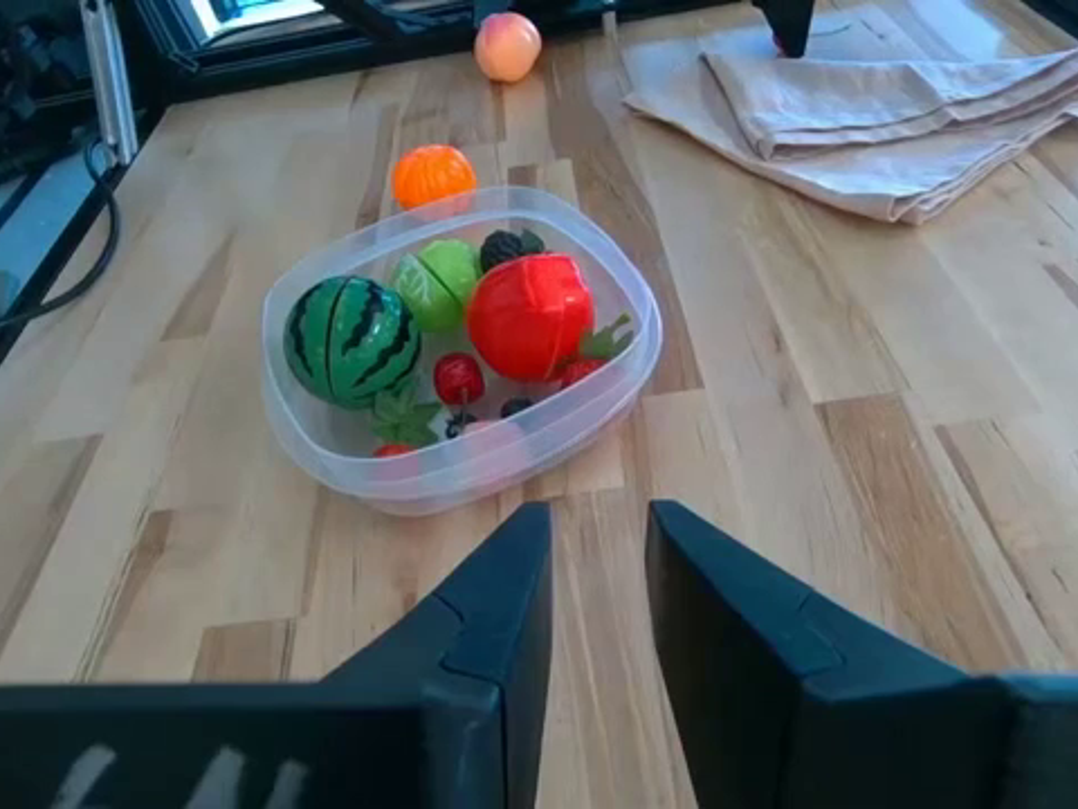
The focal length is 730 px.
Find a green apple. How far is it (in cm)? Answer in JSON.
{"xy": [443, 282], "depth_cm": 32.7}
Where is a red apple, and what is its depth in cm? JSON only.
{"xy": [531, 315], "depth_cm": 30.4}
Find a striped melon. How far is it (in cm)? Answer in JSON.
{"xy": [353, 338], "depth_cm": 30.3}
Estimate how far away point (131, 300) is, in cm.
44.9
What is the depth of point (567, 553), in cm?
28.3
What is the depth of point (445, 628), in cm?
6.7
